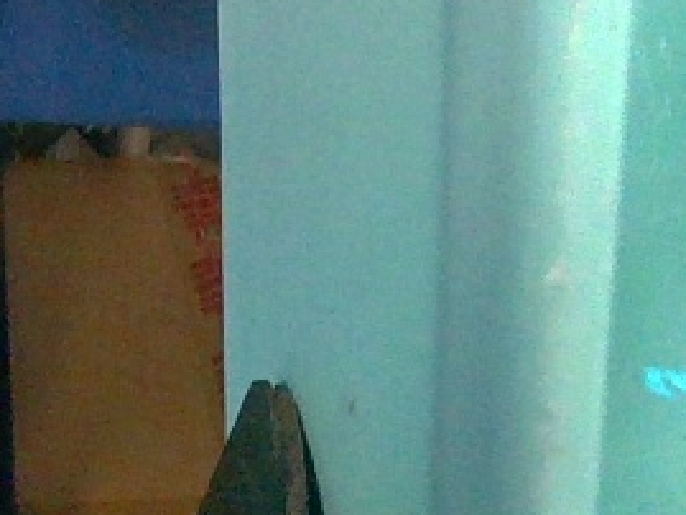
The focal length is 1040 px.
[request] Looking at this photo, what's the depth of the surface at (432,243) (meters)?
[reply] 0.07
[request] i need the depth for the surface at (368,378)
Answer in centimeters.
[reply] 8
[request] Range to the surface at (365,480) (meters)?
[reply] 0.08
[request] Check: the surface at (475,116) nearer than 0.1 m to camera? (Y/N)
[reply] Y.
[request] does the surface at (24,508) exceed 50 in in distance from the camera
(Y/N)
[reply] N.
